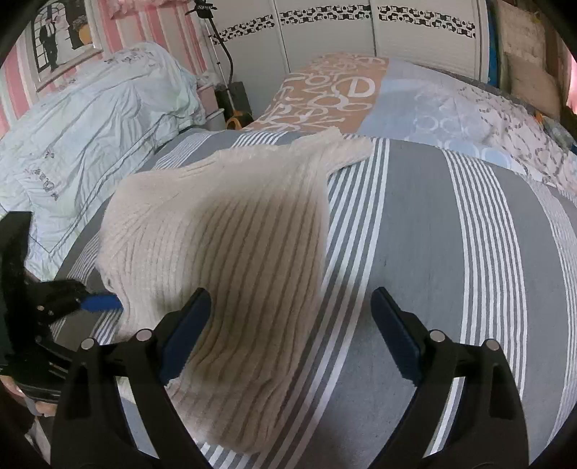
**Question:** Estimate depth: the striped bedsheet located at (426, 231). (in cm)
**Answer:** 18.5 cm

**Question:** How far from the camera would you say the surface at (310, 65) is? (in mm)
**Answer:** 1161 mm

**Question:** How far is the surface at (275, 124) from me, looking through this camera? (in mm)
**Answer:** 850 mm

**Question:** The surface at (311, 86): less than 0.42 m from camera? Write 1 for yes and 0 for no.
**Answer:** 0

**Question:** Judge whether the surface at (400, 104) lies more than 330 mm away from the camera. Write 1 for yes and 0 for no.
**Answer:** 1

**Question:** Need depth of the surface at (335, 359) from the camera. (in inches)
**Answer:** 5.2 in

